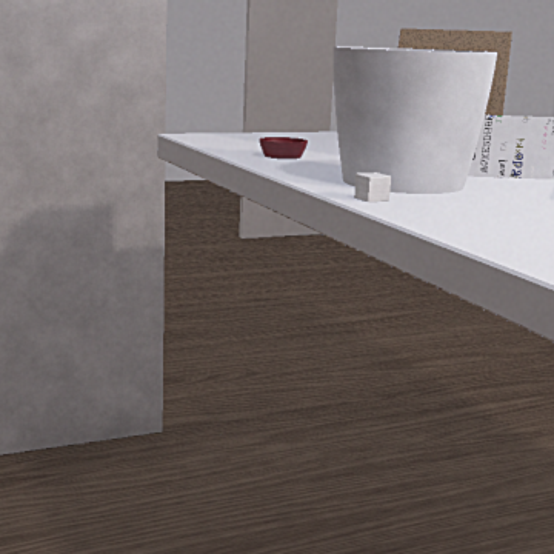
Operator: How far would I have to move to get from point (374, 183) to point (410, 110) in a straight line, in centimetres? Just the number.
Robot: 7.1
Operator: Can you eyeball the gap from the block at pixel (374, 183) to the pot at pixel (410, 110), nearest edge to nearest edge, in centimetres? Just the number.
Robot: 2.5
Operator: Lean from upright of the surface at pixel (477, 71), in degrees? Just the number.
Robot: 4
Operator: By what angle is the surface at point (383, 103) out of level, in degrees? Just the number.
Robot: 83
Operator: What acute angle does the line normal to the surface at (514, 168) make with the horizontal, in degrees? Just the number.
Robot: 0
